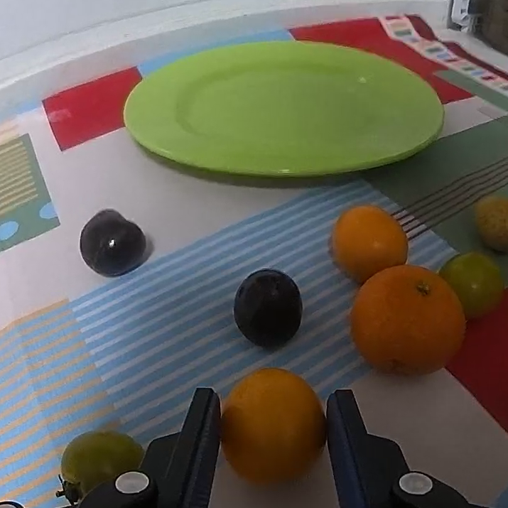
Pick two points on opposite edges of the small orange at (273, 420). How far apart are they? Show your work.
Actual size ≈ 3.3 cm
Edge pixels: (273, 368), (273, 484)
Apparent size = 484 − 368 = 116 px
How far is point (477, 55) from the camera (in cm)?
41.7
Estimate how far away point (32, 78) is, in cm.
28.4
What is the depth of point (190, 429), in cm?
9.6
